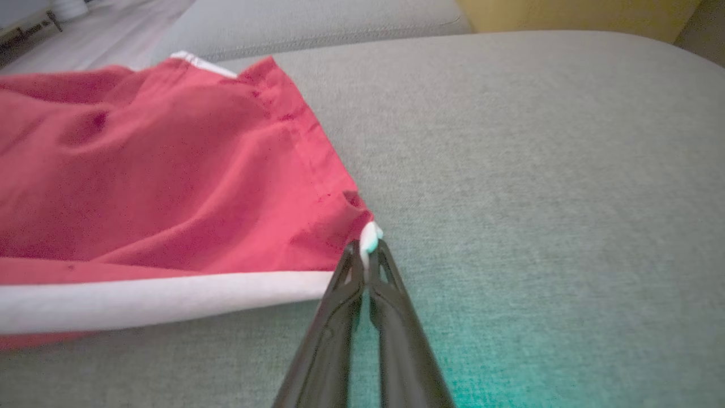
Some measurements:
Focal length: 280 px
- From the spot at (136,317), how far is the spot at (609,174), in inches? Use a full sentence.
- Between the spot at (136,317) and the spot at (609,174), the distance is 8.6 in.
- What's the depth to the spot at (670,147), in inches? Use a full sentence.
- The spot at (670,147) sits 6.1 in from the camera.
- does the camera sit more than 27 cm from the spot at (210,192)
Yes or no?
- No.
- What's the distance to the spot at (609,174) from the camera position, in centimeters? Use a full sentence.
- The range from the camera to the spot at (609,174) is 14.3 cm.
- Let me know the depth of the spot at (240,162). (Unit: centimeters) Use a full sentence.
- In camera coordinates, the spot at (240,162) has a depth of 13.4 cm.
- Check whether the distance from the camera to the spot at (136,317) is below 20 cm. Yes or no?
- Yes.
